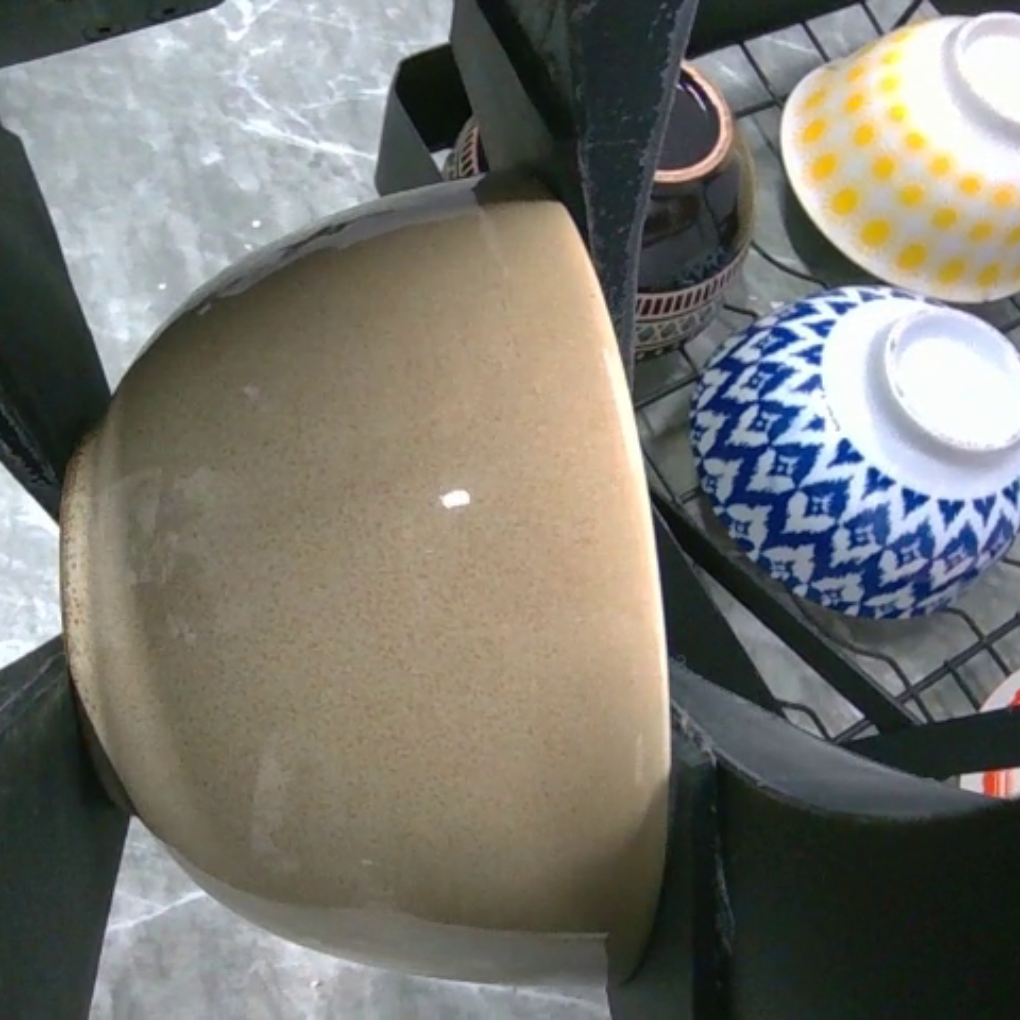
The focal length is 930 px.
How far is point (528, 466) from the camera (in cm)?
8.6
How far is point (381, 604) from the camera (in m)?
0.087
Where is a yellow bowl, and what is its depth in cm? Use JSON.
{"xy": [940, 143], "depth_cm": 32.1}
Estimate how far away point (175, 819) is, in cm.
10.0
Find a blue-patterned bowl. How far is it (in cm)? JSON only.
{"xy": [865, 402], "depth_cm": 27.0}
